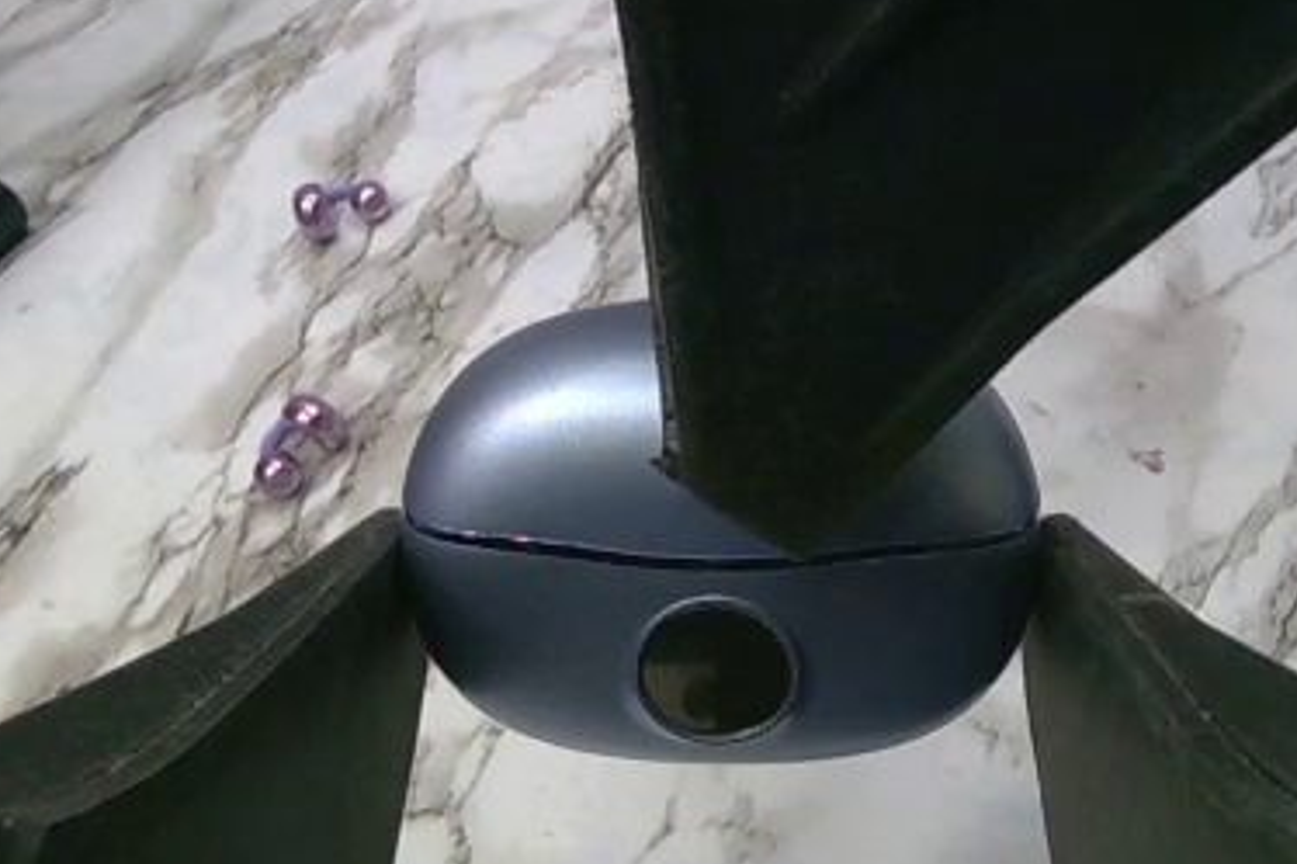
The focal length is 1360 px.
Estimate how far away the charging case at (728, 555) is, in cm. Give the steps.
Physical size ~ 6.4 cm
Edges: (406, 472), (1021, 631)
Size in the image = sqrt((1021 - 406)**2 + (631 - 472)**2) = 635 px
Depth = focal length * physical size / size in the image = 1360 * 6.4 / 635 = 13.7 cm
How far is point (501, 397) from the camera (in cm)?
13.3
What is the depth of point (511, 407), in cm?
13.2
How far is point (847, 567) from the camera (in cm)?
12.8
